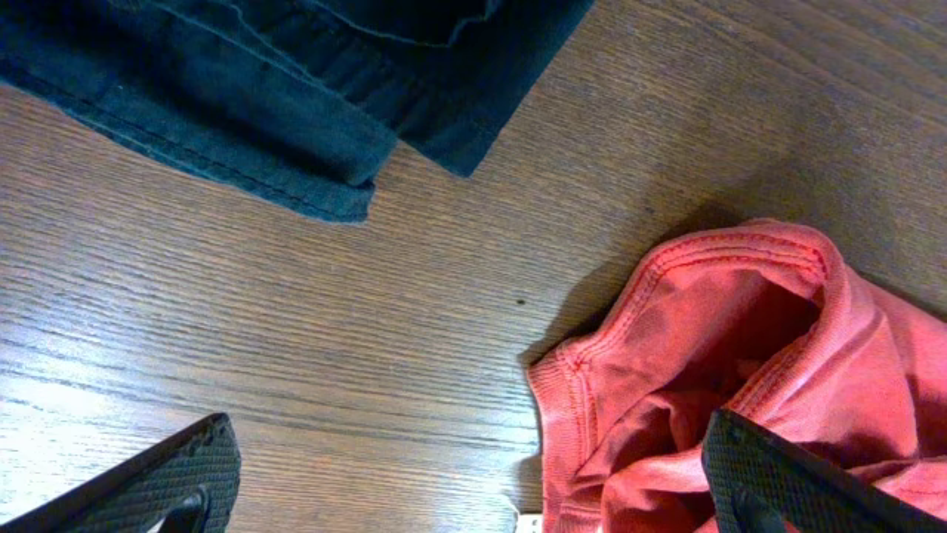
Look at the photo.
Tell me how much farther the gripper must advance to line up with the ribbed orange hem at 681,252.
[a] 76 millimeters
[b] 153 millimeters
[a]

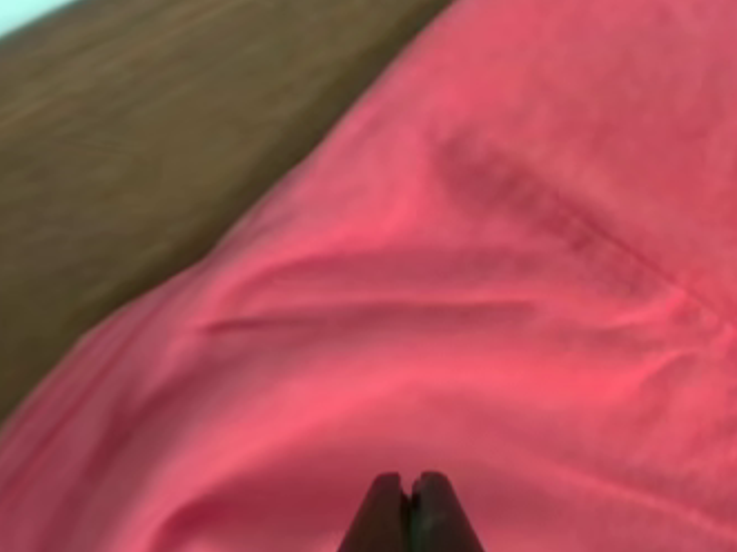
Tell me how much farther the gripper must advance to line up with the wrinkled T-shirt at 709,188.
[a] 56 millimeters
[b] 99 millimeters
[b]

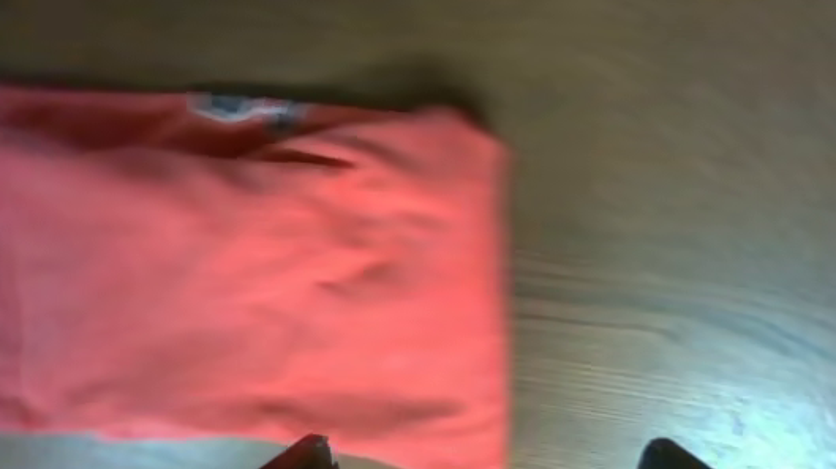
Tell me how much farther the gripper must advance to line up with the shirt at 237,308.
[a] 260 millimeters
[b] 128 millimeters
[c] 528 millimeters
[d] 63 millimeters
[b]

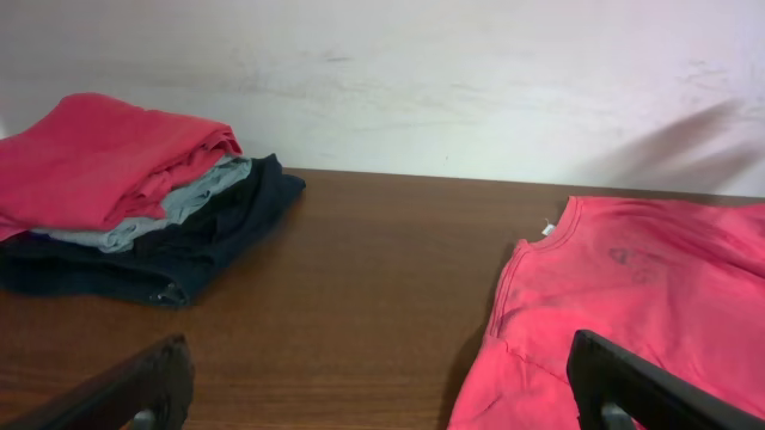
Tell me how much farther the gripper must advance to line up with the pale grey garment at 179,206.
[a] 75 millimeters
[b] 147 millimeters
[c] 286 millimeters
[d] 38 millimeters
[c]

